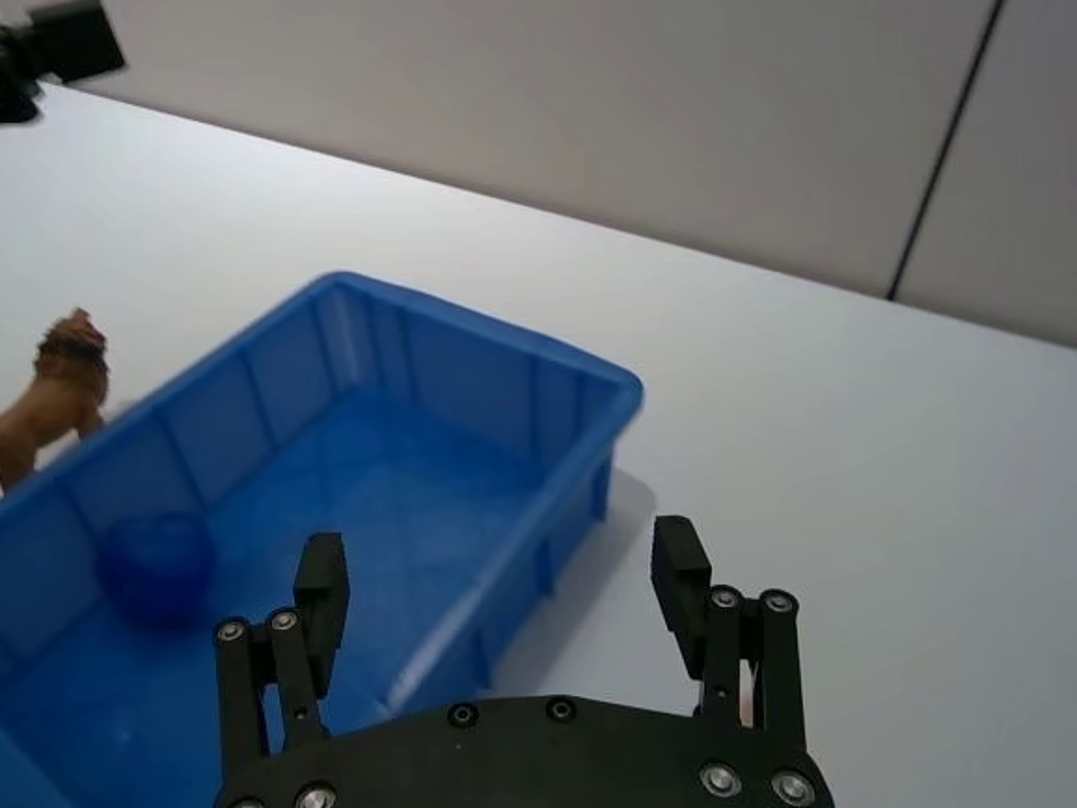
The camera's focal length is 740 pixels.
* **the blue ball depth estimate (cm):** 28.8
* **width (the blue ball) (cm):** 4.4
